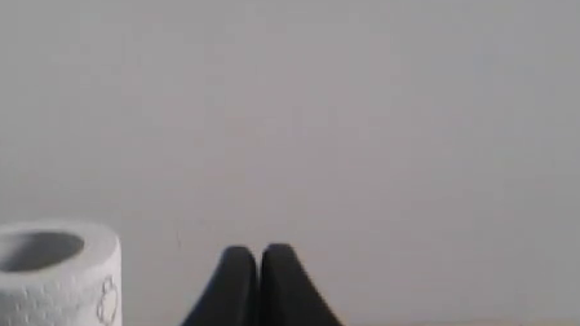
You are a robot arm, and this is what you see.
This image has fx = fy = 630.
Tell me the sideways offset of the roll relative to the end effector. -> 9.5 cm to the left.
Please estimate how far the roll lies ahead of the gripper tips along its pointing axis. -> 12.0 cm.
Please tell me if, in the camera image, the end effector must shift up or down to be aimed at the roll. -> Down.
